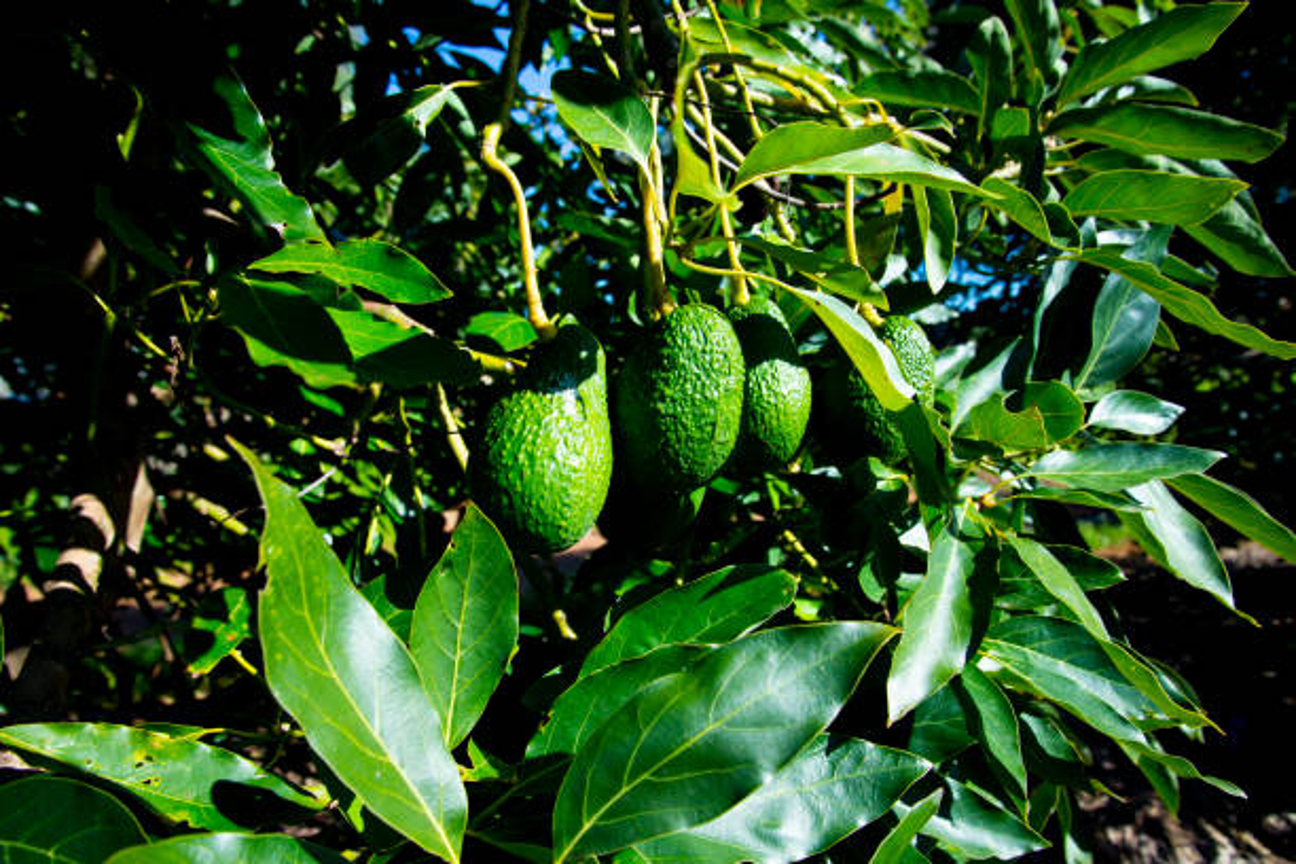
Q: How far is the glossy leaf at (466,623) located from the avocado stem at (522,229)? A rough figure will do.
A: About 19 cm
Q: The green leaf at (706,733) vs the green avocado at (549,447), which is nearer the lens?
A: The green leaf
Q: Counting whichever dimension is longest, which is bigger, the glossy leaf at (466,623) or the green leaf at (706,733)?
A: The green leaf
